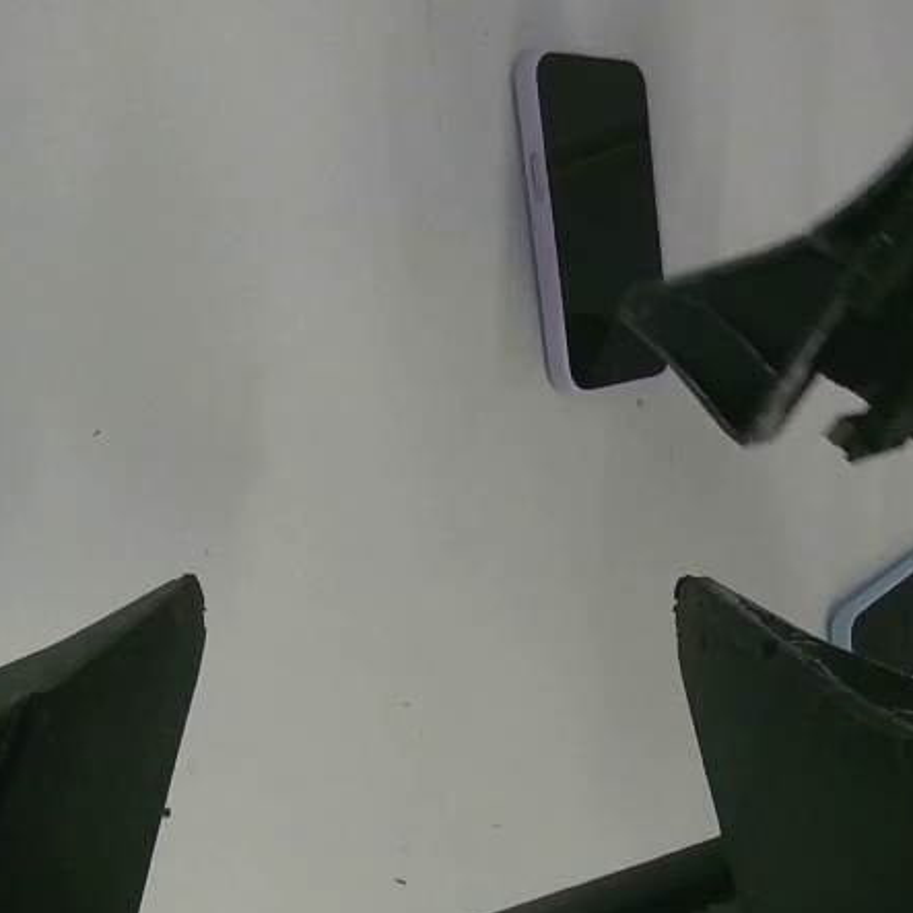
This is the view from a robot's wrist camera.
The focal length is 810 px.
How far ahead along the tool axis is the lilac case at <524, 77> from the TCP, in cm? Still 27.7 cm.
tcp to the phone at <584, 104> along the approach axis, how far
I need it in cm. 28.0 cm forward.
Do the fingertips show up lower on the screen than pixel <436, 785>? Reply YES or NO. NO.
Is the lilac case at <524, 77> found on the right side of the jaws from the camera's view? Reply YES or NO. YES
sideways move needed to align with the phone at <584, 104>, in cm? Should be 6.4 cm right.
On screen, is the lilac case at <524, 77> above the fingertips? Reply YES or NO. YES.
